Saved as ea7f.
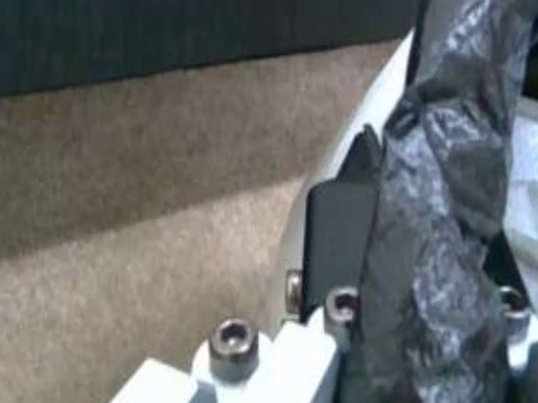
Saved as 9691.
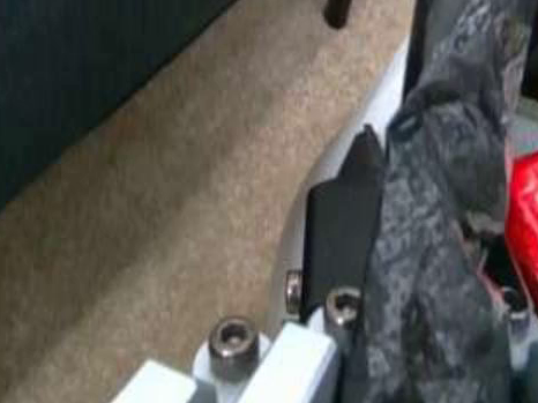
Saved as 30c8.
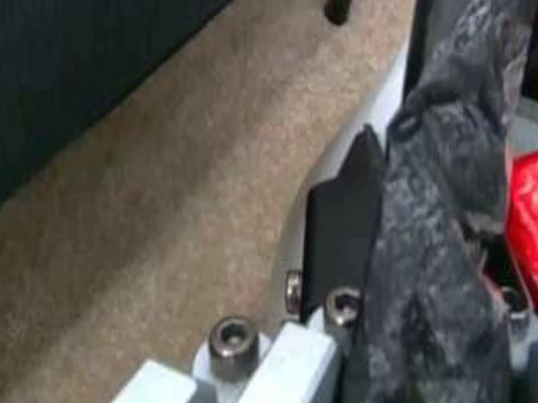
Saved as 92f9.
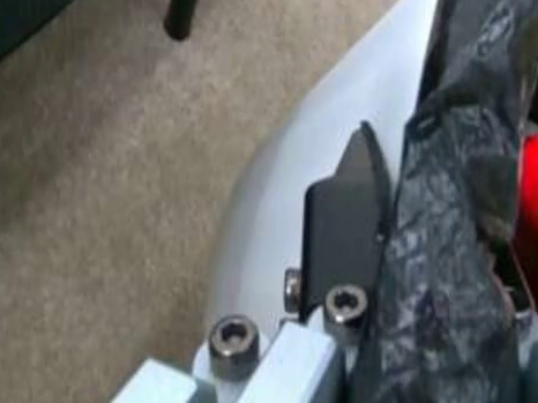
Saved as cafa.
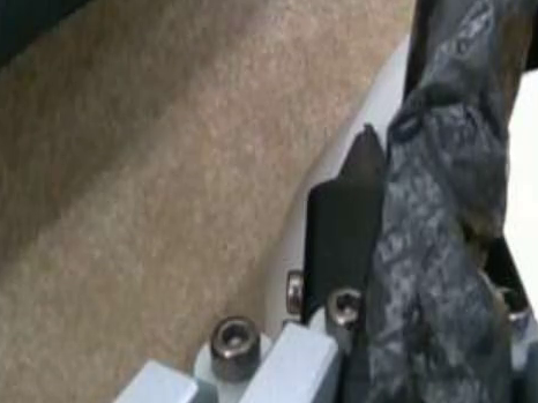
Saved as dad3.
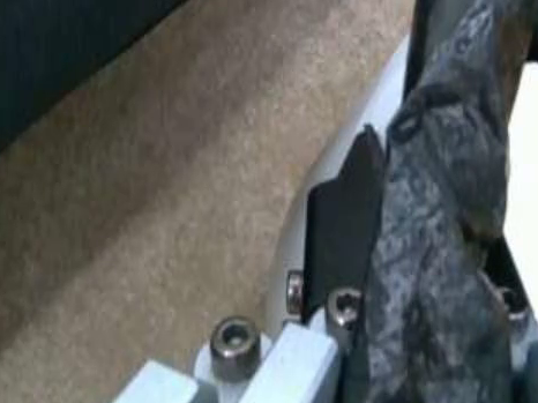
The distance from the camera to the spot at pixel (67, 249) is 0.44 m.
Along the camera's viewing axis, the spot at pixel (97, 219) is 0.45 m out.
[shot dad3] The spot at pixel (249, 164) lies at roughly 0.49 m from the camera.
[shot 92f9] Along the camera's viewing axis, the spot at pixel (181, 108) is 0.54 m out.
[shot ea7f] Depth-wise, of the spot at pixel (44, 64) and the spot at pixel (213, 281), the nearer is the spot at pixel (44, 64).
